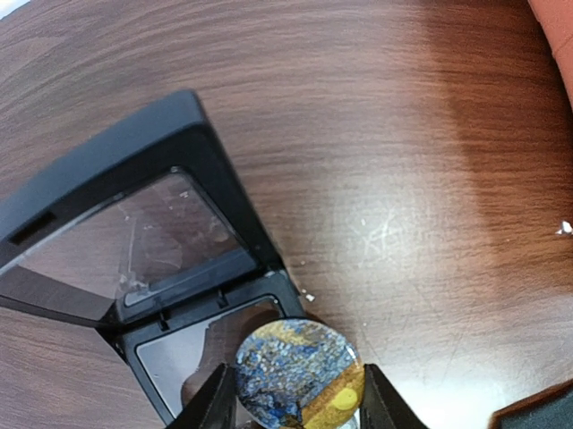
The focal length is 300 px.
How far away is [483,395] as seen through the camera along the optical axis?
10.2 cm

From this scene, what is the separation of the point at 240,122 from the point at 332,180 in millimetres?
40

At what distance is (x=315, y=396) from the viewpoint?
0.082m

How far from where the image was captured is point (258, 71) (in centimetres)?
10.6

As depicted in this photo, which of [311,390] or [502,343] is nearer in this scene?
[311,390]

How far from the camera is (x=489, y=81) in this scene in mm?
106

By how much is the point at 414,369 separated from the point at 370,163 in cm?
8.2

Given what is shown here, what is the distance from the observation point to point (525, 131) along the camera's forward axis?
0.106 metres

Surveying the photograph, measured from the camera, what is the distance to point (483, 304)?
0.339 ft

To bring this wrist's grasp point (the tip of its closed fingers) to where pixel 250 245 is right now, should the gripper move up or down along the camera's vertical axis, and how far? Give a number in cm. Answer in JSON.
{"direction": "up", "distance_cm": 4.7}

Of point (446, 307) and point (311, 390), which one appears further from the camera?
point (446, 307)

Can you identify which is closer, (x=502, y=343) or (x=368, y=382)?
(x=368, y=382)

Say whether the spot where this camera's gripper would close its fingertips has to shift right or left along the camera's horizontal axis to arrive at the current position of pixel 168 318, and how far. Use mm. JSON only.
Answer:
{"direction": "left", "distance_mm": 44}

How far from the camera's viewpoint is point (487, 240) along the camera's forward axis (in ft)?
0.342

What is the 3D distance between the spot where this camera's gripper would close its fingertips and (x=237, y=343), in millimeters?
24

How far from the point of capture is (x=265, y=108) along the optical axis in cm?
10.6

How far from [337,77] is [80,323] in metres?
0.127

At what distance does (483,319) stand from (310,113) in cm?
10.8

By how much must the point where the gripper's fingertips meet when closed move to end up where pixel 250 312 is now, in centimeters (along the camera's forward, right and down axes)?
(0.2, -1.6, -2.4)

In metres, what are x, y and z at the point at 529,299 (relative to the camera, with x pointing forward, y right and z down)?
(0.103, 0.105, 0.034)

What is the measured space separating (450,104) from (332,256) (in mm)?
79

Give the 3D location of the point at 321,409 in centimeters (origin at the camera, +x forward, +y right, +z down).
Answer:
(8.1, 0.9, 5.8)

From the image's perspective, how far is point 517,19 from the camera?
108 mm

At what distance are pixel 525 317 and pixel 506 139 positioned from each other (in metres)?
0.080

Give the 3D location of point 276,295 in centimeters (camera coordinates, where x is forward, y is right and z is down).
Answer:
(9.5, -0.6, 2.3)
